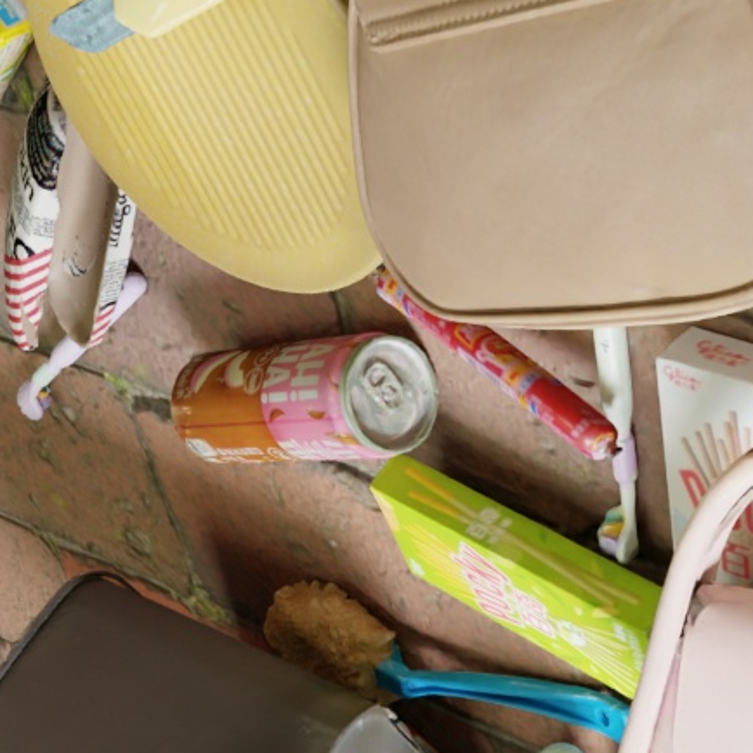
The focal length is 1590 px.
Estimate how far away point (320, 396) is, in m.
0.741
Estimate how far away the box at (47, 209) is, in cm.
81.0
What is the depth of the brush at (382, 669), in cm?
86.4
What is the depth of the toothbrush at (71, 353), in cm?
91.1
